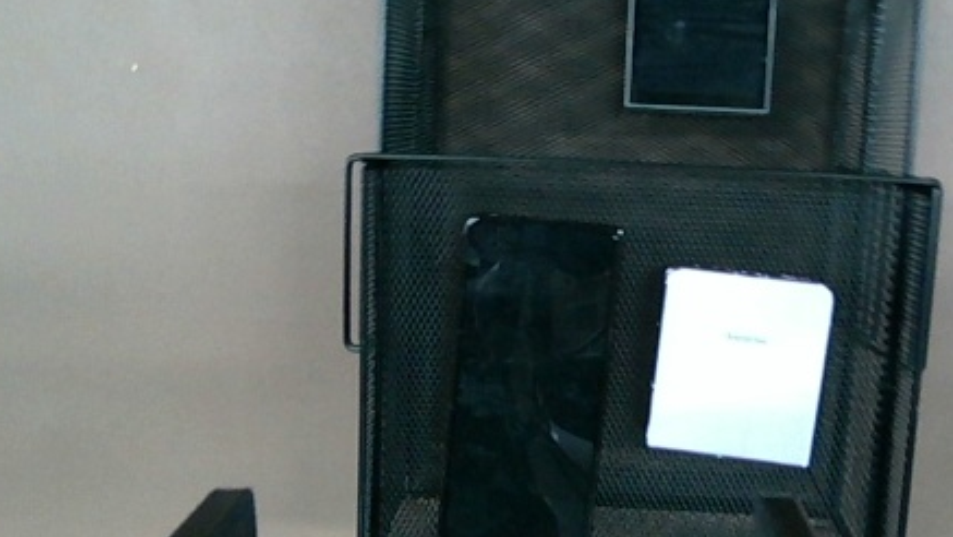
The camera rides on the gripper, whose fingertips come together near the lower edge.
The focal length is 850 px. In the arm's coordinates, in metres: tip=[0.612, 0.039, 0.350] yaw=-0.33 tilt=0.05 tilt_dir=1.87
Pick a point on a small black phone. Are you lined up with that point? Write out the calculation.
Small black phone: pixel (535, 276)
Where the gripper would land: (554, 304)
Offset right in the picture ≈ -0.009 m
Offset up in the picture ≈ 0.014 m
Picture right, in the arm's axes = (cos(yaw), sin(yaw)) = (cos(-0.33), sin(-0.33)) = (0.946, -0.324)
Picture up, in the arm's axes = (-sin(yaw), cos(yaw)) = (0.324, 0.946)
Move = offset right * picture right + offset up * picture up = -0.009 * (0.946, -0.324) + 0.014 * (0.324, 0.946) = (-0.004, 0.016) m
Goal = tip + move = (0.612, 0.039) + (-0.004, 0.016) = (0.608, 0.055) m
Distance to move = sqrt((-0.004)^2 + 0.016^2) = 0.016 m
Lined up (within 0.02 m)? 0.016 < 0.02, so yes
